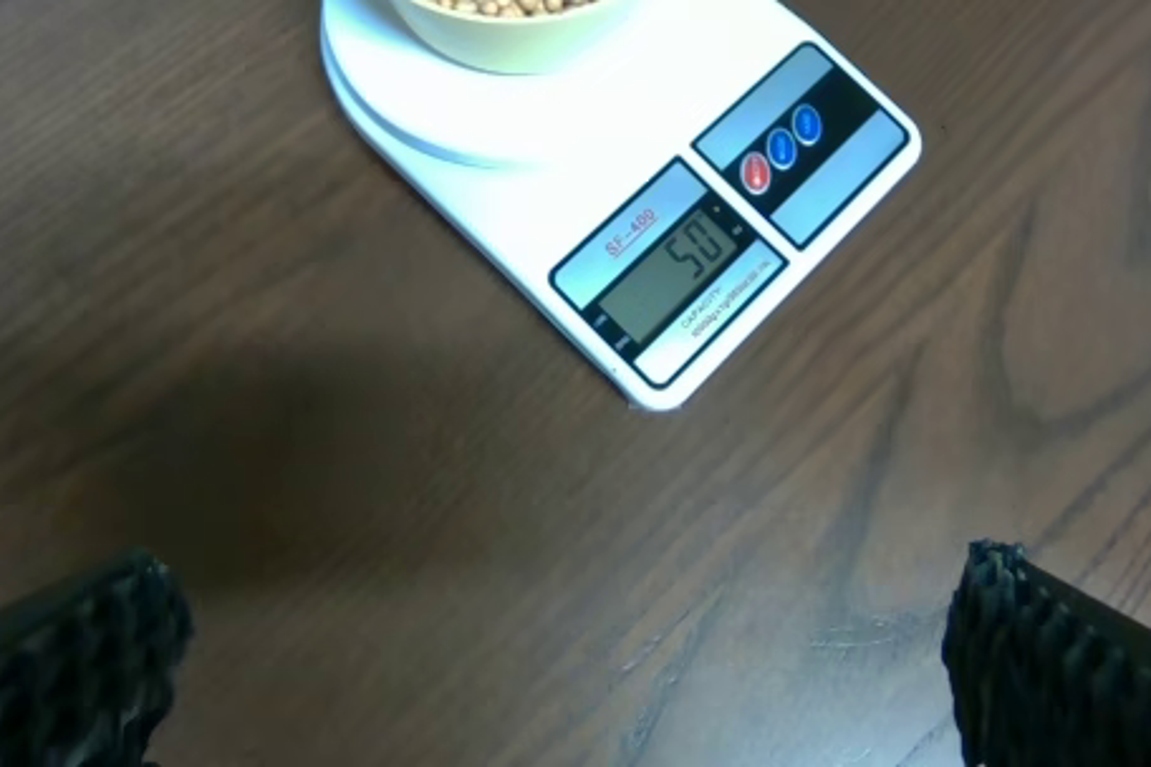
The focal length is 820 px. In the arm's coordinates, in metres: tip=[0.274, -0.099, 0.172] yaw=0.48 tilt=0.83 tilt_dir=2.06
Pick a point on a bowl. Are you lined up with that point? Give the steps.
Bowl: at (548, 44)
Where the gripper would land if lowered straight down: (571, 624)
Offset right in the picture: about -0.009 m
Offset up in the picture: about 0.169 m
Picture right, in the arm's axes = (cos(yaw), sin(yaw)) = (cos(0.48), sin(0.48)) = (0.887, 0.462)
Picture up, in the arm's axes = (-sin(yaw), cos(yaw)) = (-0.462, 0.887)
Move = offset right * picture right + offset up * picture up = -0.009 * (0.887, 0.462) + 0.169 * (-0.462, 0.887) = (-0.086, 0.146) m
New position = tip + move = (0.274, -0.099) + (-0.086, 0.146) = (0.188, 0.047) m
Length of the move = sqrt((-0.086)^2 + 0.146^2) = 0.169 m
Lined up (within 0.02 m)? 0.169 >= 0.02, so no
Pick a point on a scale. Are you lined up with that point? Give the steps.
Scale: at (660, 175)
Where the gripper would land if lowered straight down: (571, 624)
Offset right in the picture: about 0.030 m
Offset up in the picture: about 0.149 m
Picture right, in the arm's axes = (cos(yaw), sin(yaw)) = (cos(0.48), sin(0.48)) = (0.887, 0.462)
Picture up, in the arm's axes = (-sin(yaw), cos(yaw)) = (-0.462, 0.887)
Move = offset right * picture right + offset up * picture up = 0.030 * (0.887, 0.462) + 0.149 * (-0.462, 0.887) = (-0.042, 0.146) m
New position = tip + move = (0.274, -0.099) + (-0.042, 0.146) = (0.232, 0.047) m
Length of the move = sqrt((-0.042)^2 + 0.146^2) = 0.152 m
Lined up (within 0.02 m)? 0.152 >= 0.02, so no
